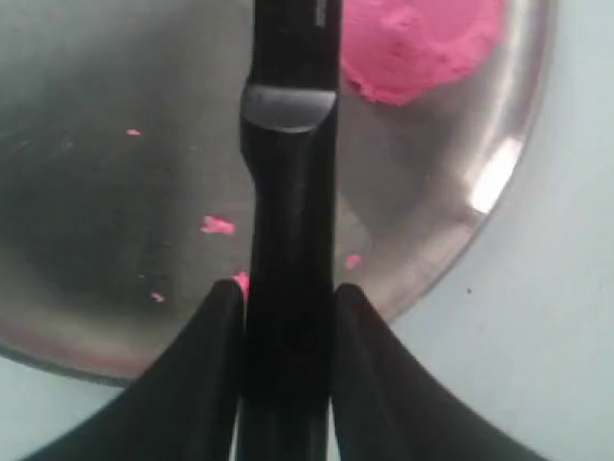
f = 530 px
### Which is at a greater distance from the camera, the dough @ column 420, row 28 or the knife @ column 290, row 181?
The dough

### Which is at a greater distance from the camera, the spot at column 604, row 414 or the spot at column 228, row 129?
The spot at column 604, row 414

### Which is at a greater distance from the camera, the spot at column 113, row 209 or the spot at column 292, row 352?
The spot at column 113, row 209

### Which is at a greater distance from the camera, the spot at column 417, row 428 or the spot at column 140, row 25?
The spot at column 140, row 25

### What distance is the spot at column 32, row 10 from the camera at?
6.5 inches

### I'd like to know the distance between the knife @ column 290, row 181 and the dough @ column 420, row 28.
4.0 inches

